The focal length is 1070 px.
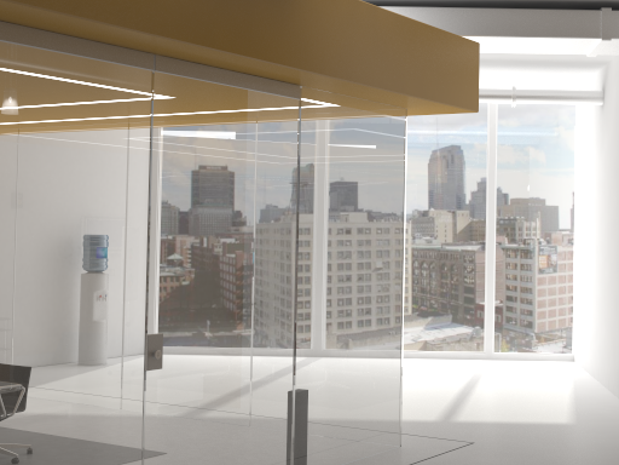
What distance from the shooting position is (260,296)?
866 centimetres

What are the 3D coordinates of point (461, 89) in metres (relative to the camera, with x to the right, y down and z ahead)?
(1.47, -1.39, 10.29)

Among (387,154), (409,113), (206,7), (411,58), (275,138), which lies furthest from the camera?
(409,113)

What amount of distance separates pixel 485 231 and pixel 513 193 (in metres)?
0.80

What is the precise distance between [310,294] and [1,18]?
12.1ft

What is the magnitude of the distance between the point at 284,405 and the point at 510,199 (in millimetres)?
9633

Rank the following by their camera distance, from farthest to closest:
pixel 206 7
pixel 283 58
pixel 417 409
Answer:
pixel 417 409, pixel 283 58, pixel 206 7

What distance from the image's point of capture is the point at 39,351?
272 inches

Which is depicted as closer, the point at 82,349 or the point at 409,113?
the point at 82,349

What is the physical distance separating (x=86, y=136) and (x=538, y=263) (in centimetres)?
1176

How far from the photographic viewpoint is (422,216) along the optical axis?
1784cm

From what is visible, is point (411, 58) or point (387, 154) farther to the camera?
point (387, 154)

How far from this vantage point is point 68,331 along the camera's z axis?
23.2 feet

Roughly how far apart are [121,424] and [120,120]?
6.74ft

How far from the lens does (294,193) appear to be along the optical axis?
899 cm

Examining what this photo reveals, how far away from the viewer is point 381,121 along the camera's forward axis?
1005 centimetres

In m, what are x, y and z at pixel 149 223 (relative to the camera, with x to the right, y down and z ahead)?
(-1.11, -0.07, 7.66)

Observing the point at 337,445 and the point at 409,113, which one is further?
the point at 409,113

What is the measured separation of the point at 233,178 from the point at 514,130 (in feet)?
33.5

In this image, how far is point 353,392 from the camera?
974 centimetres

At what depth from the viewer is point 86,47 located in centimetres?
714

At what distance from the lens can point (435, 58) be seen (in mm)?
9878

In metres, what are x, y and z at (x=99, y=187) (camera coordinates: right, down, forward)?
(-1.38, -0.30, 7.27)
